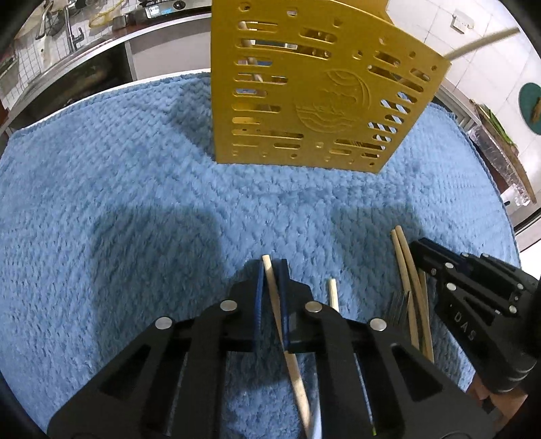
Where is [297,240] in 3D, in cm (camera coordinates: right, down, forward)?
(1.8, 1.6, 13.5)

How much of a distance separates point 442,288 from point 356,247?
7.0cm

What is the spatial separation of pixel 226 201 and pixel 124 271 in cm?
8.5

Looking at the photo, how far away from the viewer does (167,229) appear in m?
0.125

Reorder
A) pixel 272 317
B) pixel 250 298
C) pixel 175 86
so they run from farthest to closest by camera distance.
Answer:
1. pixel 175 86
2. pixel 272 317
3. pixel 250 298

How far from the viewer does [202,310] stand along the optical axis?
0.106m

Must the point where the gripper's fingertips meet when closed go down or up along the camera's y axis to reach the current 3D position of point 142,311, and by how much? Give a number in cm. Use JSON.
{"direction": "down", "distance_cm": 2.3}

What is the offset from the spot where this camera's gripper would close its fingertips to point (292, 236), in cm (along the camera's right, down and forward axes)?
(1.5, -2.1, 0.5)

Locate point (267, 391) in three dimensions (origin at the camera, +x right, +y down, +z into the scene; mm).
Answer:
(-1, 102, 89)

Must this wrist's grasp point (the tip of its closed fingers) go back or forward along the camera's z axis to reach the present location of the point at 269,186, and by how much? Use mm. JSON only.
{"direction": "forward", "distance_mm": 21}

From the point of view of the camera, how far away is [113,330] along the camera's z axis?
88 millimetres

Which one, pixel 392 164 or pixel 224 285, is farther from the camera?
pixel 392 164

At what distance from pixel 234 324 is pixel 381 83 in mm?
148

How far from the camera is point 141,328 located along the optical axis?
9.4 cm

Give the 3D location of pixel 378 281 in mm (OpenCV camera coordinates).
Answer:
(77, 47, 129)

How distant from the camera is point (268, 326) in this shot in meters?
0.107

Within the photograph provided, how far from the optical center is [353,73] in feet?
0.299

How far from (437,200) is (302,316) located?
0.213 m

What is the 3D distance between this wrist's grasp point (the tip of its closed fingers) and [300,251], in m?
0.023

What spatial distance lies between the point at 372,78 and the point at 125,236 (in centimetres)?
18.6

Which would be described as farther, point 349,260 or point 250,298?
point 349,260

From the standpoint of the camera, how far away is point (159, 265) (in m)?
0.114

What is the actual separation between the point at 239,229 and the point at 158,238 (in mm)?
55

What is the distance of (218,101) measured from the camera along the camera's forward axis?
0.108 meters

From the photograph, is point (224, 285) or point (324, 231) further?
point (324, 231)

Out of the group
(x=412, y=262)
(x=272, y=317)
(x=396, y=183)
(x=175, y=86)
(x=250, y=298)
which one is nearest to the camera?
(x=250, y=298)

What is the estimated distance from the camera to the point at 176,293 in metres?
0.108
